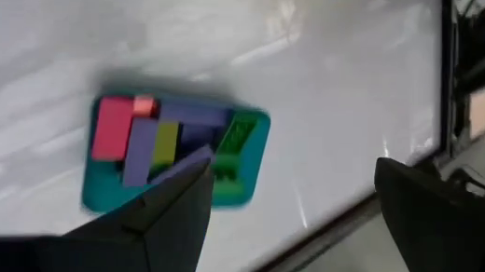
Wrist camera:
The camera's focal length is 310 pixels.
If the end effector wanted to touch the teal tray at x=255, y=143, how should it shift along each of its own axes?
1.9 cm left, 9.9 cm down, 24.1 cm forward
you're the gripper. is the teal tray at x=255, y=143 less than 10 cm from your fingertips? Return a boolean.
False
